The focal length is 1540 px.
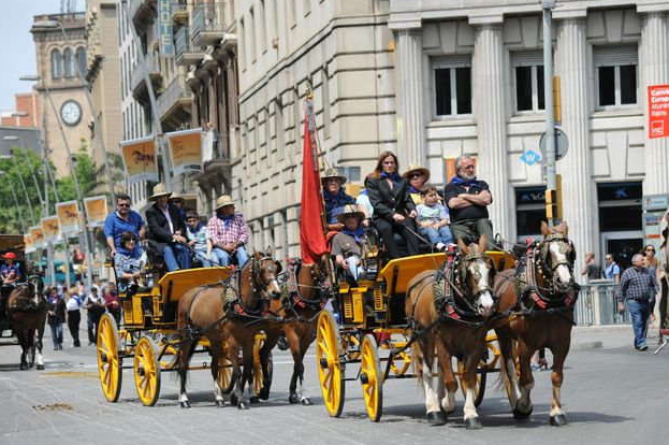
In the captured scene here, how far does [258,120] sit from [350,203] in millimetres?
36024

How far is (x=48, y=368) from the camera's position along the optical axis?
103ft

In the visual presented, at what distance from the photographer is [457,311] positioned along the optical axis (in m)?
14.6

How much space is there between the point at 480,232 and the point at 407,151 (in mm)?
22942

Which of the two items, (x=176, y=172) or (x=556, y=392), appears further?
(x=176, y=172)

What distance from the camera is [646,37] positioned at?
38.6 meters

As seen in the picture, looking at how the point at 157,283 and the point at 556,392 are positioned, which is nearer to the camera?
the point at 556,392

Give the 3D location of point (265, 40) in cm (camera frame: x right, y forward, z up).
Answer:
(-232, 5223, 615)

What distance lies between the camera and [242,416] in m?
17.2

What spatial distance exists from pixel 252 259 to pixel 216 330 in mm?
982

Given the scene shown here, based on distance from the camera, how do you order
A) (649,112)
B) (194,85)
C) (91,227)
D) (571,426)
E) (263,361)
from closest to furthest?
(571,426) → (263,361) → (649,112) → (91,227) → (194,85)

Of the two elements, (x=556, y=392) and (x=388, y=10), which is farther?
(x=388, y=10)

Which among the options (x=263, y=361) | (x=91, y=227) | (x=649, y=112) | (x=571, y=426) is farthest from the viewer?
(x=91, y=227)

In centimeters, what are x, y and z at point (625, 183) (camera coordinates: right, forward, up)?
(745, 3926, 100)

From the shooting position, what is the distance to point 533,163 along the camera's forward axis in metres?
36.0

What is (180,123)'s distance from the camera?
74465 mm

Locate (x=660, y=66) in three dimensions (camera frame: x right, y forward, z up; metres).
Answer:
(8.20, 38.53, 3.92)

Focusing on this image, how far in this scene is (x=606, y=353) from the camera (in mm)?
27904

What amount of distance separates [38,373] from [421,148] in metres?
13.7

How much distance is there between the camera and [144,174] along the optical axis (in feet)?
123

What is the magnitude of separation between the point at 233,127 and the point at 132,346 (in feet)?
127

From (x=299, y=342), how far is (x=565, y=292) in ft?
15.8

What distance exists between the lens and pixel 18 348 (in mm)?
45751
